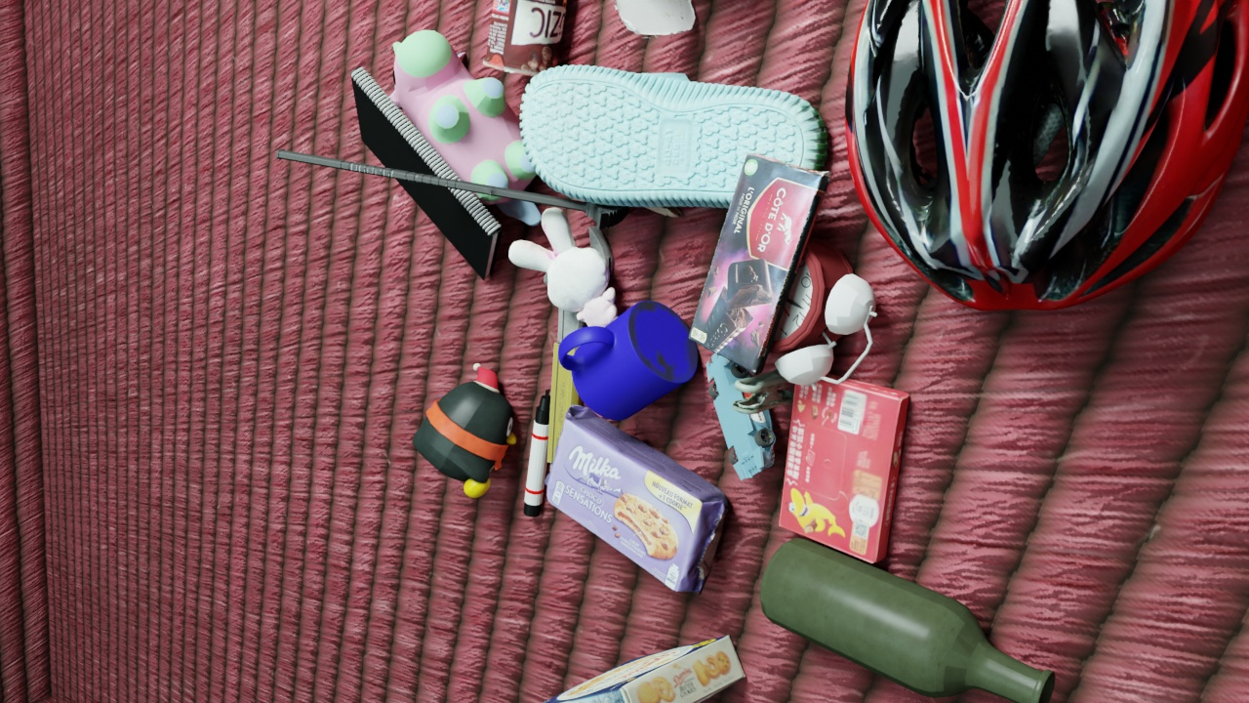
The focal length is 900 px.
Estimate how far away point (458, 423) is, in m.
0.921
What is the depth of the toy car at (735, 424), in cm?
74.7
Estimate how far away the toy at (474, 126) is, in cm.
90.2
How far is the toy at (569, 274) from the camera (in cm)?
83.8
